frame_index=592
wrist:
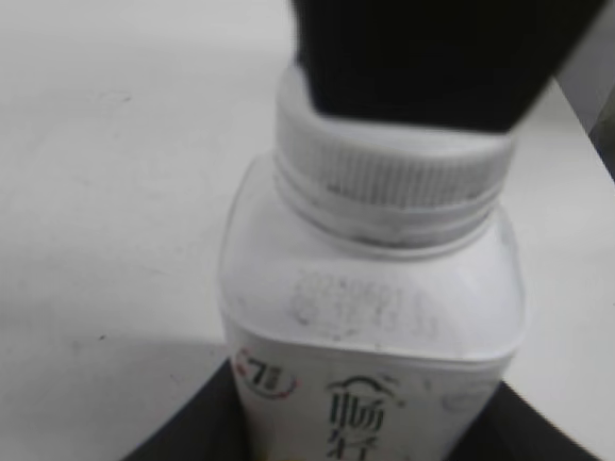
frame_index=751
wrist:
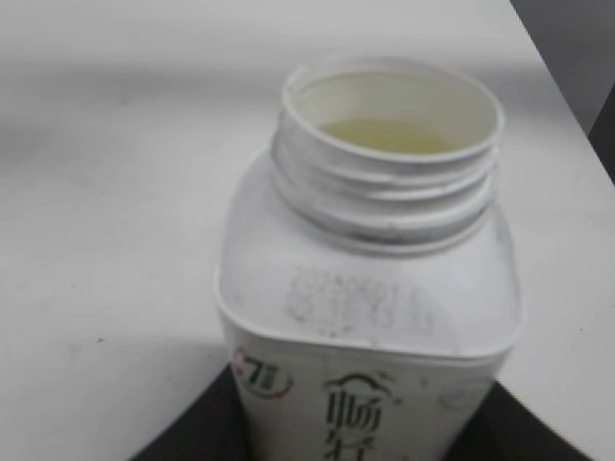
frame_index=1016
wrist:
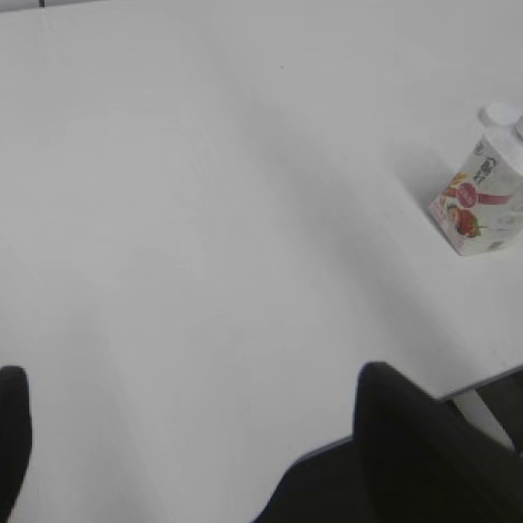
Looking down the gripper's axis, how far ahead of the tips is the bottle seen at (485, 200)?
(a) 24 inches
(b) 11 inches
(b) 11 inches
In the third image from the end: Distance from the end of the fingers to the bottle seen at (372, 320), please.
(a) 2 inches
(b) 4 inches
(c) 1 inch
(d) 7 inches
(a) 2 inches
